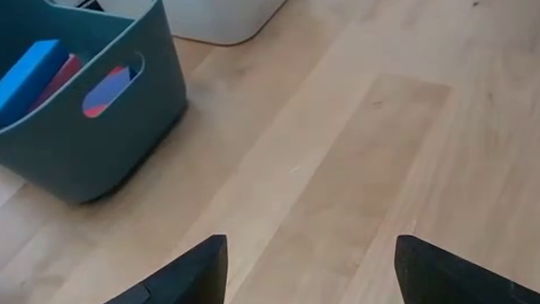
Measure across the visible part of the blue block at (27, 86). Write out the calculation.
Actual span ≈ 2.6 cm
Edge pixels: (10, 70), (38, 96)
Apparent span = √((38 − 10)² + (96 − 70)²) = 38 px
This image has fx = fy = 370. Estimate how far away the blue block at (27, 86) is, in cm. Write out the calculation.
Depth = focal length × actual span / apparent span = 370 × 2.6 / 38 = 25.3 cm
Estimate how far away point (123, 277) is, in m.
0.204
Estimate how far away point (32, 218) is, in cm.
24.3
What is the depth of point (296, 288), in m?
0.181
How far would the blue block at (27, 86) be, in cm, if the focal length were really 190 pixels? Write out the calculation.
Depth = focal length × actual span / apparent span = 190 × 2.6 / 38 = 13.0 cm
